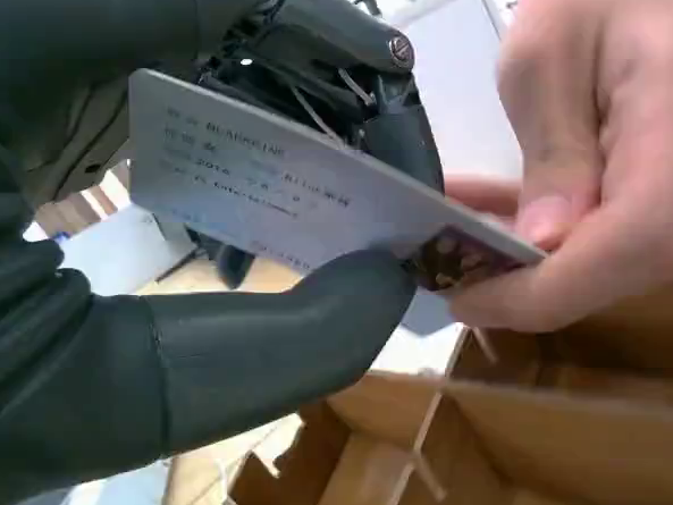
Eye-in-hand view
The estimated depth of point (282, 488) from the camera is 23.1 centimeters.
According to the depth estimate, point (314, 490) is 24.2 centimeters from the camera.
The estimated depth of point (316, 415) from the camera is 24.7 centimeters.
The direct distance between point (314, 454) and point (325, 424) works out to 1.5 centimeters.
